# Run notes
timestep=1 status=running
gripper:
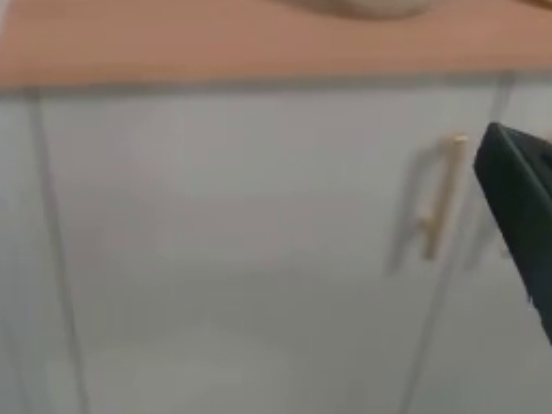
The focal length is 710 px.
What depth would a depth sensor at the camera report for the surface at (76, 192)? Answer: 23.0 in.
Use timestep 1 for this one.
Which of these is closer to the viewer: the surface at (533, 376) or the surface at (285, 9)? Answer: The surface at (285, 9).
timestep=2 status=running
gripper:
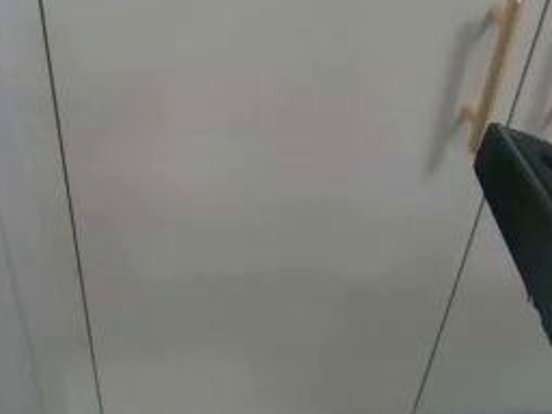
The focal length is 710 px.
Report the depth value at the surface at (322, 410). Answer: 36.0 in.
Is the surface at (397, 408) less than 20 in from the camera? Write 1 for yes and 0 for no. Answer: 0
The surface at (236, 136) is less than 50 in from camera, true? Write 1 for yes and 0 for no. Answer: 1
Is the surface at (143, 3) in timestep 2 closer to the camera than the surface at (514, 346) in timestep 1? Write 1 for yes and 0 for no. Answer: 1
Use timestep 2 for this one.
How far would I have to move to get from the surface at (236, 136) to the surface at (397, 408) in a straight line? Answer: 19.6 in.
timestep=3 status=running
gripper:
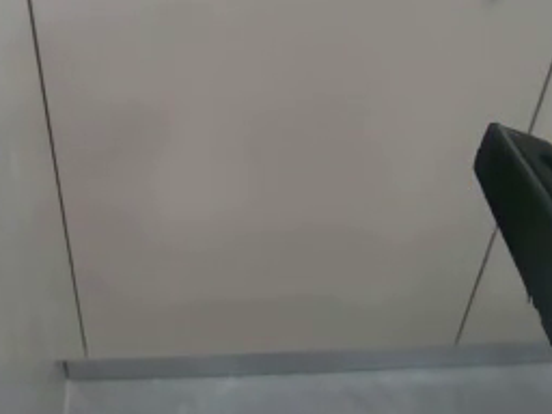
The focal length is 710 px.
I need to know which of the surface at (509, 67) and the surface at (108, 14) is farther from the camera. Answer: The surface at (509, 67).
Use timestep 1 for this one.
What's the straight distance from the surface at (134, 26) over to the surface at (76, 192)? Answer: 5.9 in.
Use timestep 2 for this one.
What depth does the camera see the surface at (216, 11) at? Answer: 19.9 in.
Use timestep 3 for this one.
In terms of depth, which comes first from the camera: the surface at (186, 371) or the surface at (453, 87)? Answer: The surface at (453, 87).
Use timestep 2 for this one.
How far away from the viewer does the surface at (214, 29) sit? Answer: 20.2 in.
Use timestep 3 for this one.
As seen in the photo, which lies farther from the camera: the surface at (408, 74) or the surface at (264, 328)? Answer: The surface at (264, 328).
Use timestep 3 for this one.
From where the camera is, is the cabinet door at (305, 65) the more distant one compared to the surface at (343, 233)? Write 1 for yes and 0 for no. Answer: 0
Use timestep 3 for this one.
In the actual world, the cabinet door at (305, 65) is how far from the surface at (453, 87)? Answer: 4.7 in.
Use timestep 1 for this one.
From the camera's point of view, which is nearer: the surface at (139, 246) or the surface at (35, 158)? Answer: The surface at (35, 158).
